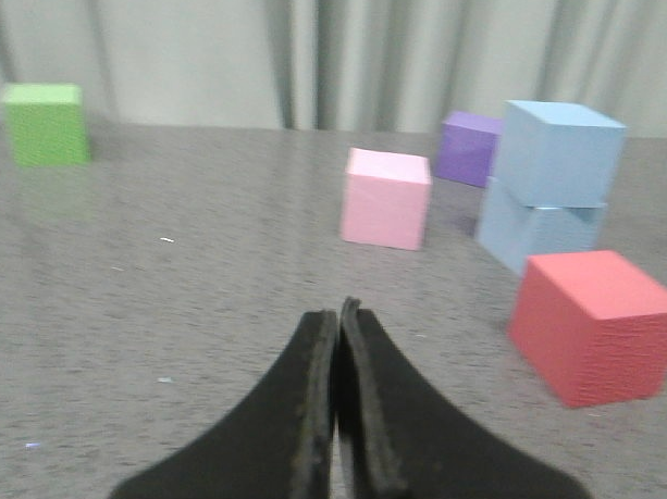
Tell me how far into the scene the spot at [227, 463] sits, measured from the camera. 0.06 meters
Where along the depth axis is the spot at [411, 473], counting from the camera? 0.06 meters
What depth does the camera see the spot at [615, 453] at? 0.27 meters
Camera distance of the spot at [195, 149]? 0.58 meters
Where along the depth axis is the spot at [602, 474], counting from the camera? 0.26 meters
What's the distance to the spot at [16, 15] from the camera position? 0.54 meters
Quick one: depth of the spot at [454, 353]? 0.32 meters
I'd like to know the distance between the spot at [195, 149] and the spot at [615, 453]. 0.48 meters
